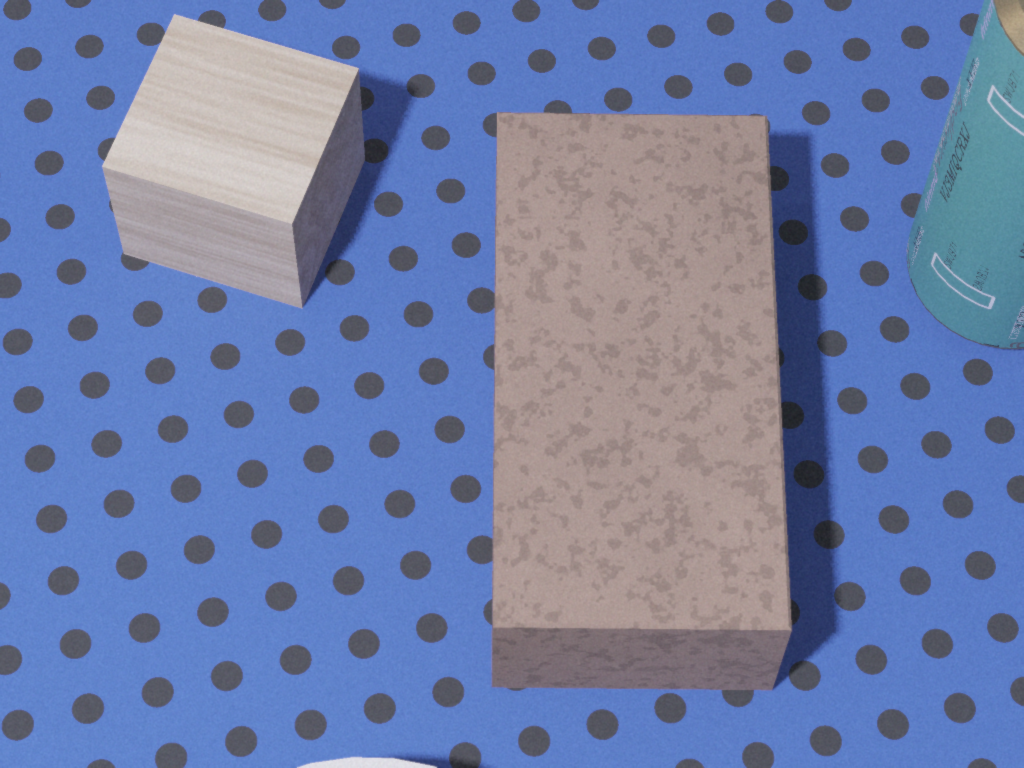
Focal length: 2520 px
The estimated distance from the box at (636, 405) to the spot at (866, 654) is 8.9cm.
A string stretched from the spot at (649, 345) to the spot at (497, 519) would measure 6.1cm.
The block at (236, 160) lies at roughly 64.9cm from the camera.
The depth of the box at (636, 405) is 62.2cm.
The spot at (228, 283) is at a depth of 68.4cm.
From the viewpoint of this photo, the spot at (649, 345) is 62.9cm away.
